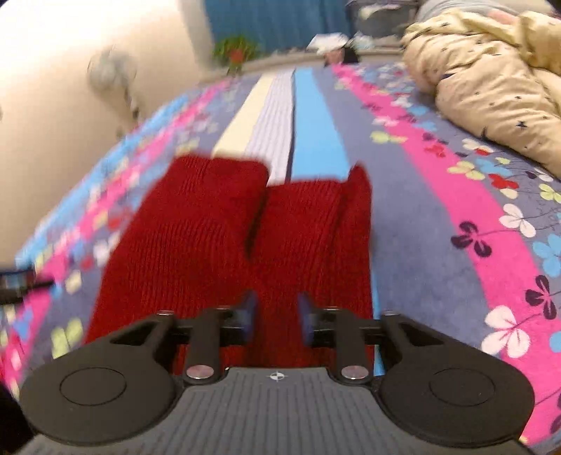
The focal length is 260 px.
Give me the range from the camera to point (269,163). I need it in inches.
19.5 inches

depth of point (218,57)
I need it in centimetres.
181.6 centimetres

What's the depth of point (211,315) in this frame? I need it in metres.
0.088 metres

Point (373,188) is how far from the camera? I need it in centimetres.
37.7 centimetres

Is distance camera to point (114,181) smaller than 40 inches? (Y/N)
Y

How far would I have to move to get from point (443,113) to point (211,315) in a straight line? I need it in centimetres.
77.1 centimetres

